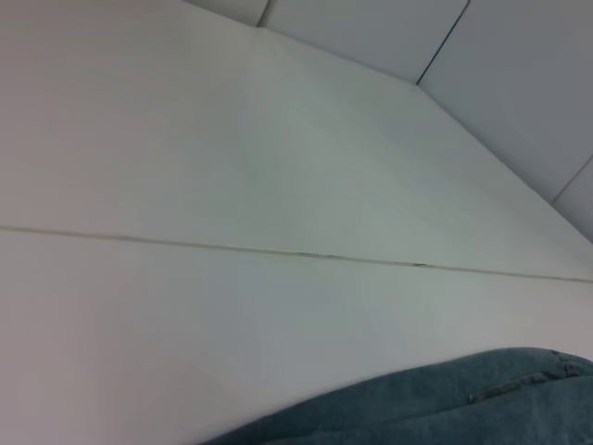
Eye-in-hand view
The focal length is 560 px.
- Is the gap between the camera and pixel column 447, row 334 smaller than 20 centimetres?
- No
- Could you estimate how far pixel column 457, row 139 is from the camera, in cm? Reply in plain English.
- I'd say 101.0 centimetres.
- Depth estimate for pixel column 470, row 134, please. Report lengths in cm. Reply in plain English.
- 108.5 centimetres, roughly.
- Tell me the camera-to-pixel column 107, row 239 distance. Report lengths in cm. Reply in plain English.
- 35.8 centimetres, roughly.
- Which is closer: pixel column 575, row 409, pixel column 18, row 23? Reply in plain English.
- Pretty sure it's pixel column 575, row 409.
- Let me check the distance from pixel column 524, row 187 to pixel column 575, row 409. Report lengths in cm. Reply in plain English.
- That's roughly 59.5 centimetres.
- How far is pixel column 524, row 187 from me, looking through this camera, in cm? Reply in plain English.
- Its depth is about 95.8 centimetres.
